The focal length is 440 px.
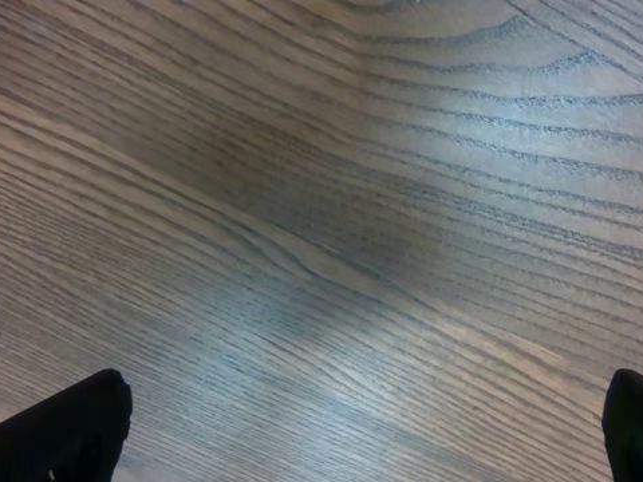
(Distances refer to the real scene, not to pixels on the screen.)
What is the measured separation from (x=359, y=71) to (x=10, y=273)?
0.195 metres

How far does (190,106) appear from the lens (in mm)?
191

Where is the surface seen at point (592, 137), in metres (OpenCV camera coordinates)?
(0.113, -0.043, 0.171)

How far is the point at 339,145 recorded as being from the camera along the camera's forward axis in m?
0.187

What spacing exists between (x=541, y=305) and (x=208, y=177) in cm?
16.4

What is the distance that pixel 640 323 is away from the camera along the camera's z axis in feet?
0.623

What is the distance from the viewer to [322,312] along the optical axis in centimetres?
21.0

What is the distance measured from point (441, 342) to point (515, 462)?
83mm

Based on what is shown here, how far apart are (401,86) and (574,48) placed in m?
0.070

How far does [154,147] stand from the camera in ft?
0.649

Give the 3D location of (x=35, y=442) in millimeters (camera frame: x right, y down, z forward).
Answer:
(-42, 30, 68)

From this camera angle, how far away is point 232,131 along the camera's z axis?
7.53 inches

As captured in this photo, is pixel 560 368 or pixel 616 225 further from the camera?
pixel 560 368

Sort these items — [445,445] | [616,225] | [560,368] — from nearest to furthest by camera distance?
1. [616,225]
2. [560,368]
3. [445,445]

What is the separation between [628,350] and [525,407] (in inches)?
2.22

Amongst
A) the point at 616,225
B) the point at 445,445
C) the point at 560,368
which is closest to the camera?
the point at 616,225

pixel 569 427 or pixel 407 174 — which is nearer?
pixel 407 174

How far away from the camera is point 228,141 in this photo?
19.3 centimetres

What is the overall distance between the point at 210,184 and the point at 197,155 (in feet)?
0.044

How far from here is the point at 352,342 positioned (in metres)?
0.212

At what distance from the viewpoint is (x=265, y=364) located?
8.75 inches

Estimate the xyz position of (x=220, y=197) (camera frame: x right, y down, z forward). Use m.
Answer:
(-0.045, -0.020, 0.200)
